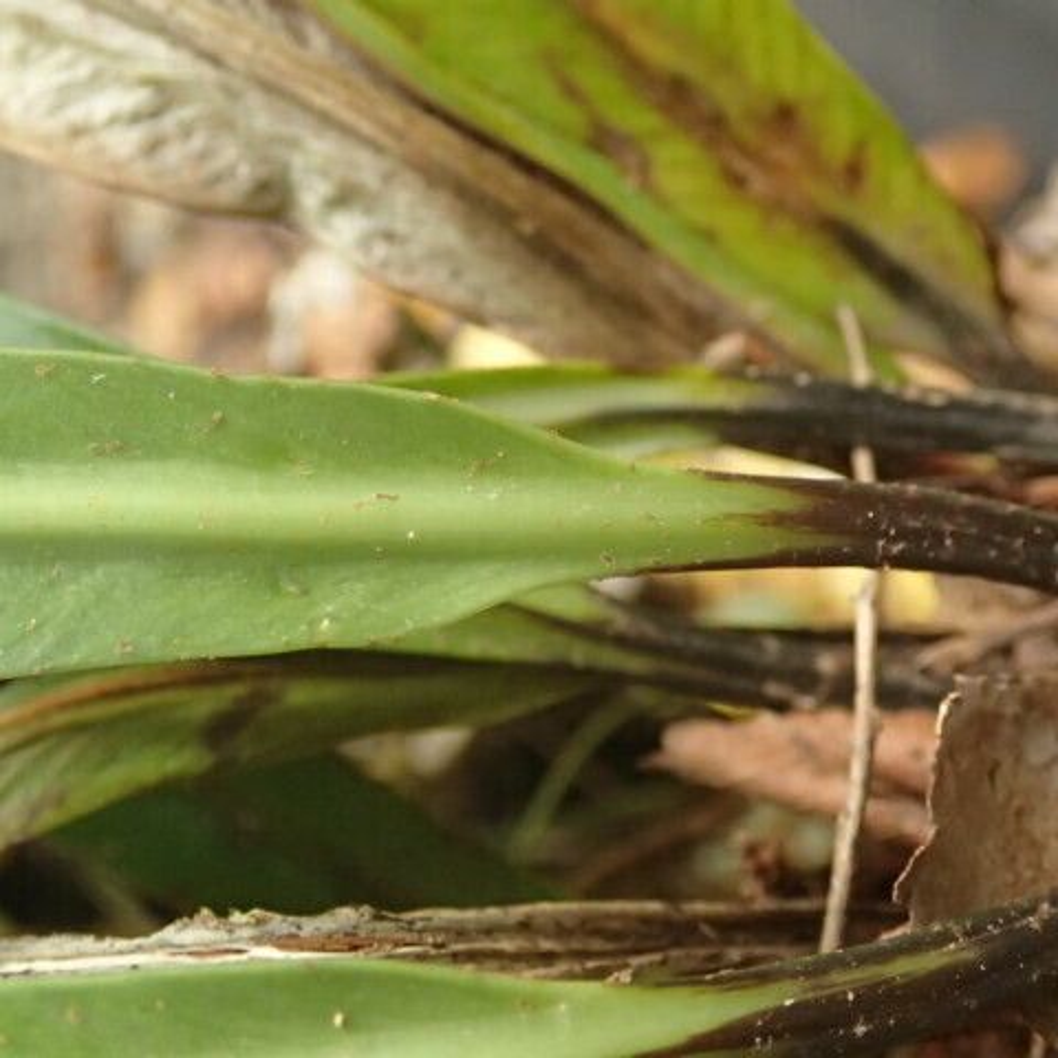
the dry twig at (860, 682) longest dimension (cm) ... 6
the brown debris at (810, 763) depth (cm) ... 25
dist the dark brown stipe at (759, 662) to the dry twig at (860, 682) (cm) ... 2
